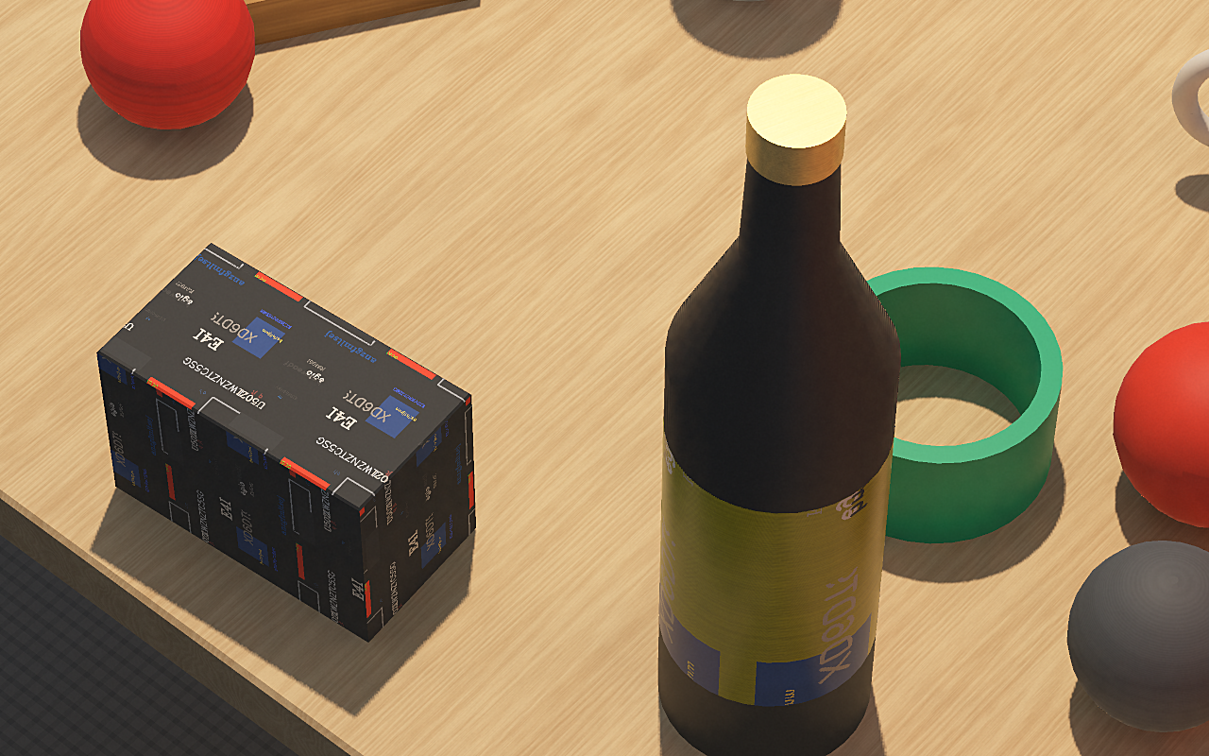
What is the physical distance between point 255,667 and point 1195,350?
354mm

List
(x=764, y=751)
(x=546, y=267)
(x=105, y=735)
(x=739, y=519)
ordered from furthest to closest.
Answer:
(x=105, y=735)
(x=546, y=267)
(x=764, y=751)
(x=739, y=519)

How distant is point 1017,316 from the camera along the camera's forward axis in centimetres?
156.1

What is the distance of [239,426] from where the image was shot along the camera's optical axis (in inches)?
58.57

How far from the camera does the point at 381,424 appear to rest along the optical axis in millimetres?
1488

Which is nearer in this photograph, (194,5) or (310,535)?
(310,535)

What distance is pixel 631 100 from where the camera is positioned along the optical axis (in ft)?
5.552

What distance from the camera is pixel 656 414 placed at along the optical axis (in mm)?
1593

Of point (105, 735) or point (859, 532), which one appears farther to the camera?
point (105, 735)

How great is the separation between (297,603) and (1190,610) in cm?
32.1

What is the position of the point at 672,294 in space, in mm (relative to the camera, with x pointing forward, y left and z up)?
(1630, -26, 32)

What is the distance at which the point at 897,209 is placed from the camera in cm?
165.7

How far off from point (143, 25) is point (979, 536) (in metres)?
0.377

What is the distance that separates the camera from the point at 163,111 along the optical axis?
164.9 cm

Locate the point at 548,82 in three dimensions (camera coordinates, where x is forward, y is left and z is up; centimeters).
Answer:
(169.8, 2.2, 11.8)

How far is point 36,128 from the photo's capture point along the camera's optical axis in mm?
1682

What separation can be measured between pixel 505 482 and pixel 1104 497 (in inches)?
8.68

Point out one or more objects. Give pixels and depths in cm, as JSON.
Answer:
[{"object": "bottle", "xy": [776, 457], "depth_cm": 135.4}]
